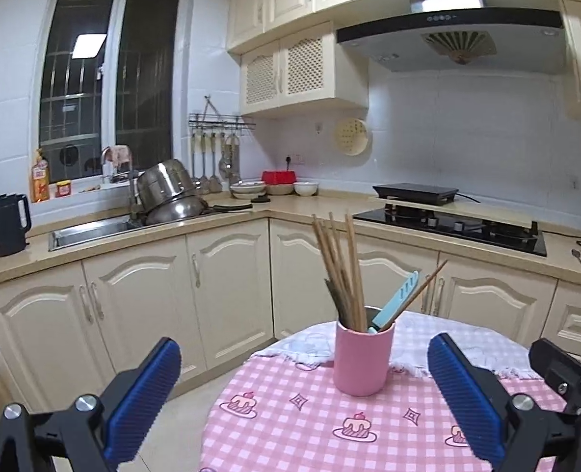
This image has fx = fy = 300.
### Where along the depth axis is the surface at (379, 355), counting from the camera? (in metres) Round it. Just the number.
0.36

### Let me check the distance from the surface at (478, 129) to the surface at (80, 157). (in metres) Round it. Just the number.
1.99

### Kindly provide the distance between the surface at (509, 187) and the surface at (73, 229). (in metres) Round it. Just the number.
2.05

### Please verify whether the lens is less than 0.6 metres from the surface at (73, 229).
No

